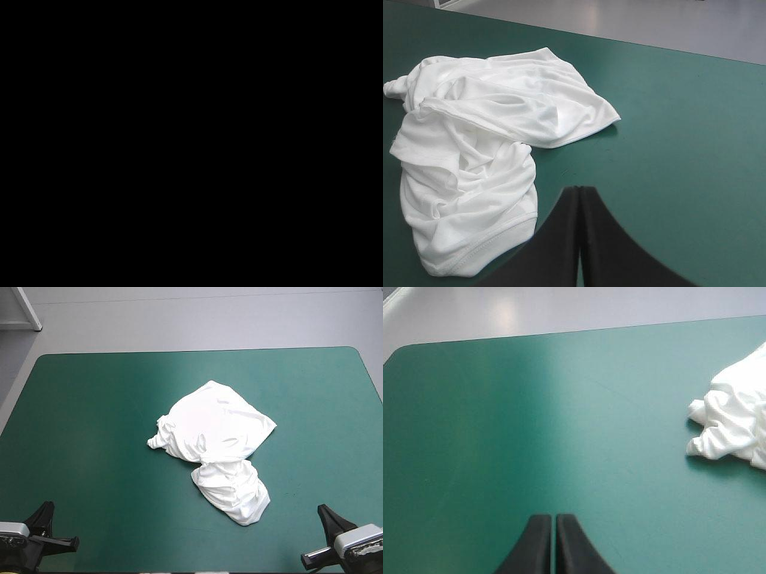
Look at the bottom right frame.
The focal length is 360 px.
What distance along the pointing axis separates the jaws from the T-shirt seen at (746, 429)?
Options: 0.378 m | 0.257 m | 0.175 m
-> 0.257 m
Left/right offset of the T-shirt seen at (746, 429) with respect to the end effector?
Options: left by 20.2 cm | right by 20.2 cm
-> right by 20.2 cm
